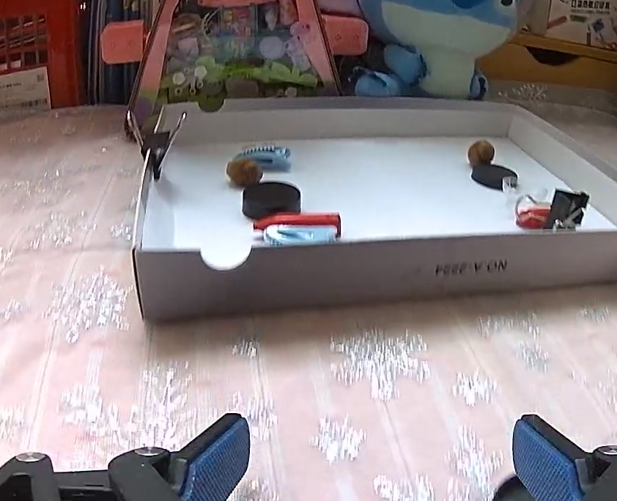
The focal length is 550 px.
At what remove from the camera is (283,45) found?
42.6cm

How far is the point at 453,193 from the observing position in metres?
0.352

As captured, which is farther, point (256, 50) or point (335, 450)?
point (256, 50)

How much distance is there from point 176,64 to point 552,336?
34.3 centimetres

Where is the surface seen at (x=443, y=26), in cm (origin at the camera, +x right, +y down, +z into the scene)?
(10.7, -19.0, 42.1)

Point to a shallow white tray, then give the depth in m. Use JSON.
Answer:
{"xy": [404, 277], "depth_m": 0.237}

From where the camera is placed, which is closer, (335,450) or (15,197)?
(335,450)

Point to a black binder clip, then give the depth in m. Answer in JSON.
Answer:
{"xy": [568, 211], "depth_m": 0.285}

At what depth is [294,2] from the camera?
41.2 cm

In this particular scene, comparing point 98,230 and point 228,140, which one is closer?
point 98,230

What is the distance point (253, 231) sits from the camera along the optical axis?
287 mm

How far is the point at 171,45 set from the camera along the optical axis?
0.407 m

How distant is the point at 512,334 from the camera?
22.9cm

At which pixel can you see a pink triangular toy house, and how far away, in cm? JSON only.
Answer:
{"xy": [234, 18], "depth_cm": 41.2}

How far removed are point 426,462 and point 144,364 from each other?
113 millimetres

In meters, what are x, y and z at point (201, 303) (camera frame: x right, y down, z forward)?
(-0.045, 0.021, 0.225)

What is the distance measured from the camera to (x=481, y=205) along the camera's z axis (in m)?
0.339

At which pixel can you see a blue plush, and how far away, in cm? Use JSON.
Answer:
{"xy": [438, 12], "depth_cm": 41.4}

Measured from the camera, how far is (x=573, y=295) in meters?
0.257

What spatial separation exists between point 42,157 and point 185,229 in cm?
17.6

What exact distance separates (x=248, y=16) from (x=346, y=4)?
0.098 metres
